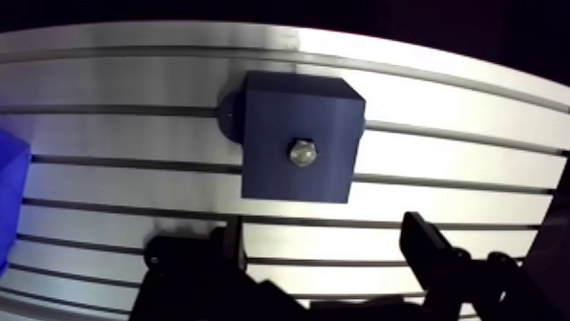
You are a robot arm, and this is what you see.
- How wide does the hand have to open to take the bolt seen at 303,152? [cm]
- 1.8 cm
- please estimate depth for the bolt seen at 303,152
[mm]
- 227 mm
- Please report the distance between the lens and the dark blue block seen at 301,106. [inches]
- 8.6 in
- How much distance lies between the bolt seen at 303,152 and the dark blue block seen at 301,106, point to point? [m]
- 0.029 m
